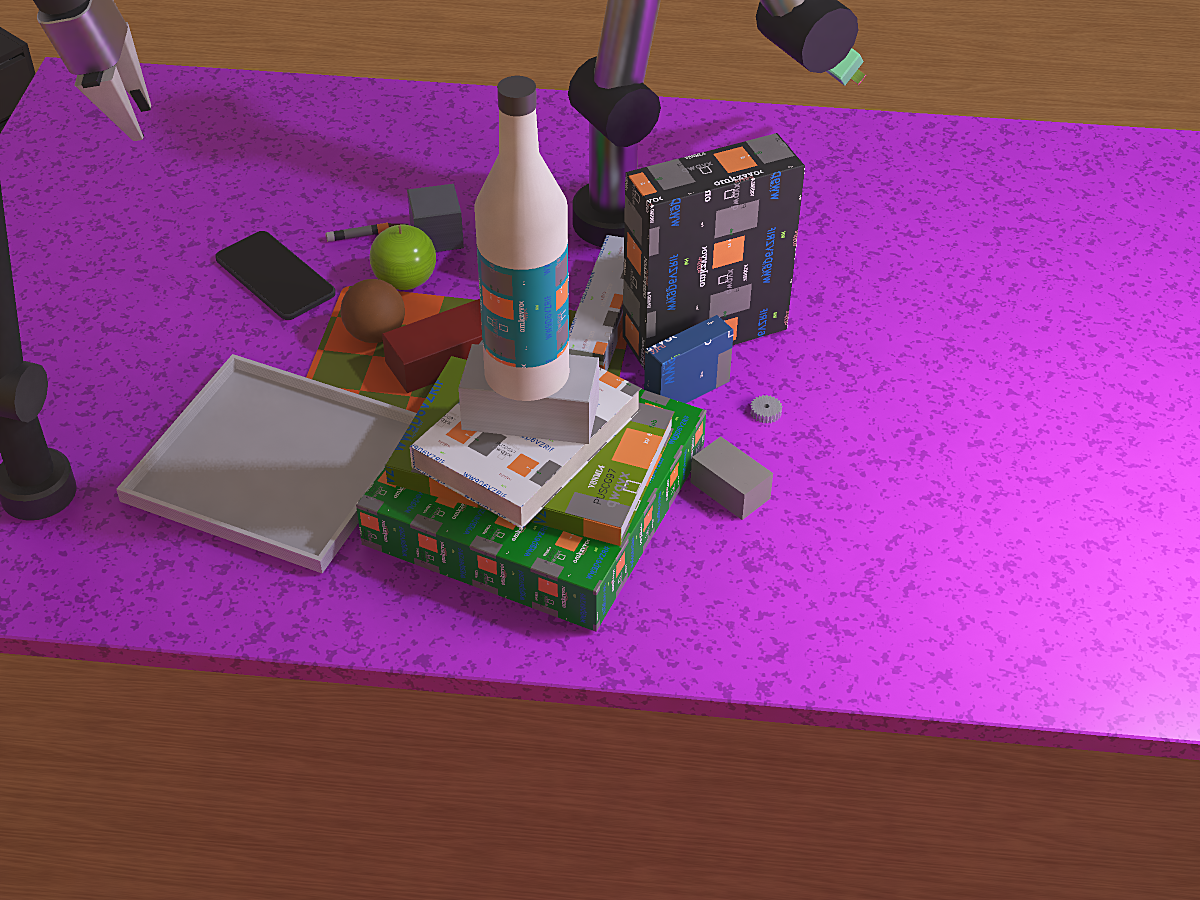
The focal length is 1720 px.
In the actual world, the ball located at (372,310) is how far from the tray located at (269,462), in metres?
Around 0.20 meters
3.6 meters: is the tray located at (269,462) farther than that from the camera?
No
As seen in the photo, which lies farther from the camera: pixel (388,259) or pixel (432,669)?
Pixel (388,259)
please estimate depth for the ball located at (372,310)
Measure in metres.
Around 1.76 meters
farther from camera: pixel (436,697) than pixel (430,322)?
Yes
what is distance between the box located at (711,242) and pixel (430,322)
Measure in metres.
Around 0.30 meters
